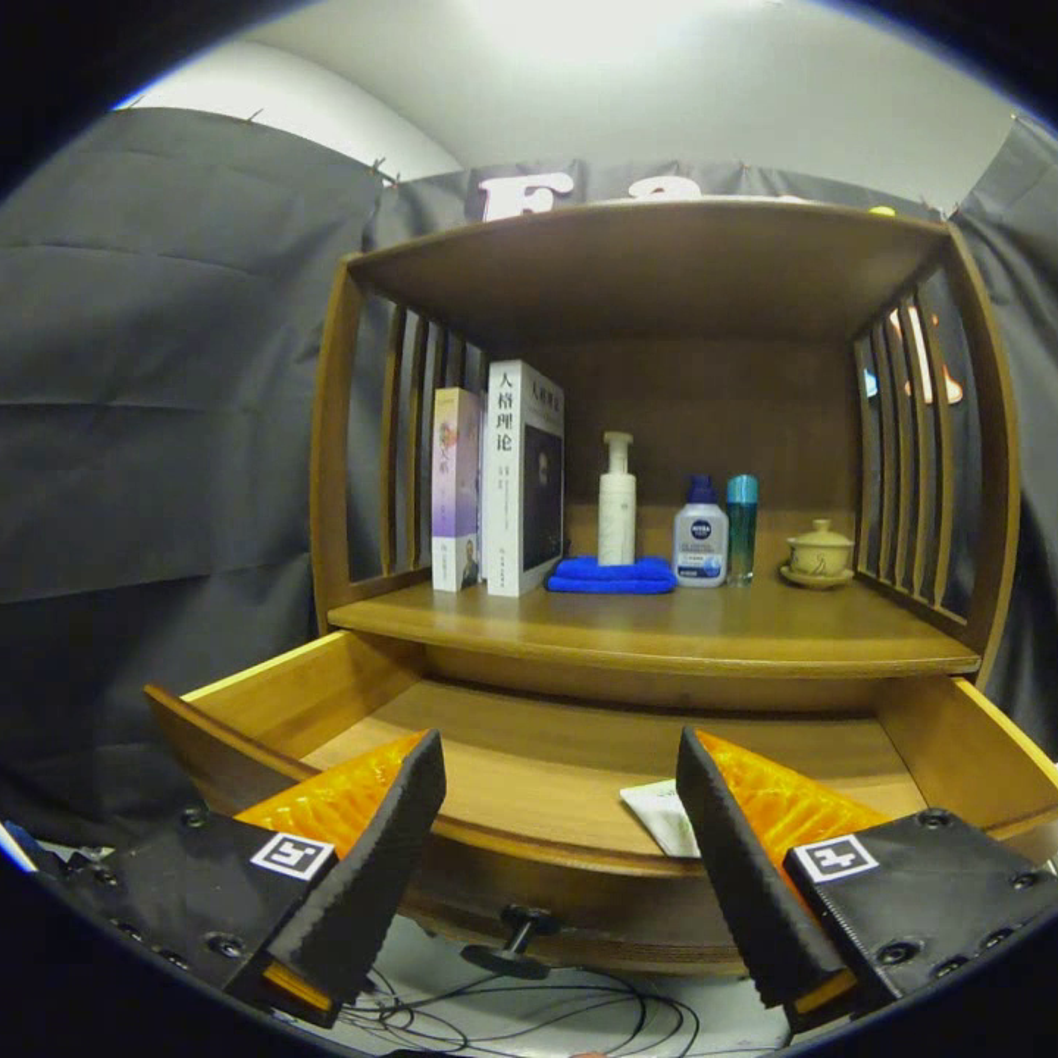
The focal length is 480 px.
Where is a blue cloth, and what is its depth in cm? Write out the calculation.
Location: (644, 578)
Opposite edges: (553, 574), (672, 574)
Size in pixels = 672 - 553 = 119 px
Real size ≈ 12.5 cm
Distance from the camera = focal length · real size / size in pixels = 480 · 12.5 / 119 = 50.4 cm
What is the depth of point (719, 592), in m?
0.495
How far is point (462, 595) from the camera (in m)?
0.474
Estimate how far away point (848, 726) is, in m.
0.353
